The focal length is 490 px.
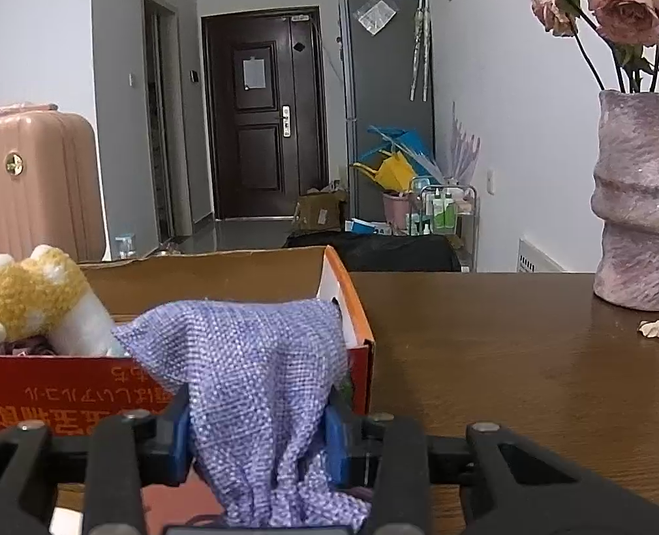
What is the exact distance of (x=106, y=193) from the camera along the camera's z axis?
2.721m

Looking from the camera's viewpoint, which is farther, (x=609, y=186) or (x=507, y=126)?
(x=507, y=126)

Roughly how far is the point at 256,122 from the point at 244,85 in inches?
15.83

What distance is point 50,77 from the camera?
242.1 centimetres

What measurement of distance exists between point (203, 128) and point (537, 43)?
3928 mm

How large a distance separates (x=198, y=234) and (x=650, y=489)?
428.5cm

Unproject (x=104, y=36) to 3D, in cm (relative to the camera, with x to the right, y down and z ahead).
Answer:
(-133.6, -145.2, 252.2)

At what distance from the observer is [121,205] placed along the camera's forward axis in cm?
293.1

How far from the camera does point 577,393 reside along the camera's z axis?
33.1 centimetres

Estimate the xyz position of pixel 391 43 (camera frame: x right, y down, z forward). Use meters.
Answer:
(0.422, -1.385, 2.779)

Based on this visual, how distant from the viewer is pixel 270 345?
127 mm

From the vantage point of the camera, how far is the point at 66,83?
8.001 ft

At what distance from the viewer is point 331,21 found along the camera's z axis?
4.300 m

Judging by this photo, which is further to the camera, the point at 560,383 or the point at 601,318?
the point at 601,318

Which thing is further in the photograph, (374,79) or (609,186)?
(374,79)

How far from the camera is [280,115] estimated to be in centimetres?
464.0

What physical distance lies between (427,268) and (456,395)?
0.905 meters
